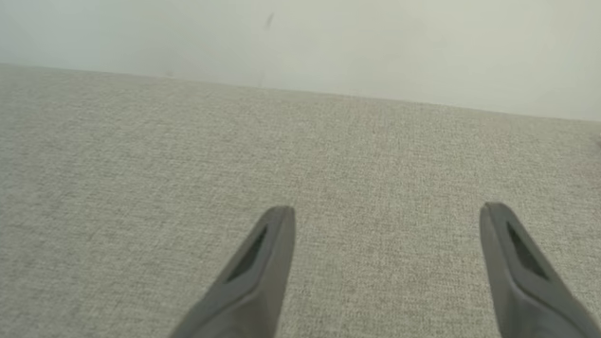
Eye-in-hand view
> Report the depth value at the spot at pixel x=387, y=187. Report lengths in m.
0.227
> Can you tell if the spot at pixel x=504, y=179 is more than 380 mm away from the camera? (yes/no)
No
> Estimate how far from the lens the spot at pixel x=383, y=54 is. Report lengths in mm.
483
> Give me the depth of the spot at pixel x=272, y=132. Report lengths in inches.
11.1
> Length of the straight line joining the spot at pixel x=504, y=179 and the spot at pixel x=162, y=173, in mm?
172
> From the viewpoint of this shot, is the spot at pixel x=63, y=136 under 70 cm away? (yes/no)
Yes
